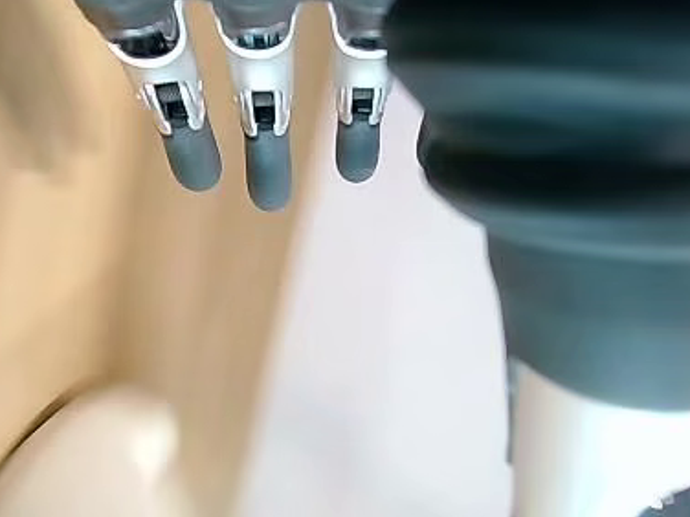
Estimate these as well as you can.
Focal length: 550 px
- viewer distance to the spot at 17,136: 0.120 metres
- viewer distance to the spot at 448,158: 0.064 metres
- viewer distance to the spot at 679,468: 0.065 metres
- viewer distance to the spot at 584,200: 0.050 metres
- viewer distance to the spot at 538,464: 0.072 metres
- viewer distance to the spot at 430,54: 0.051 metres
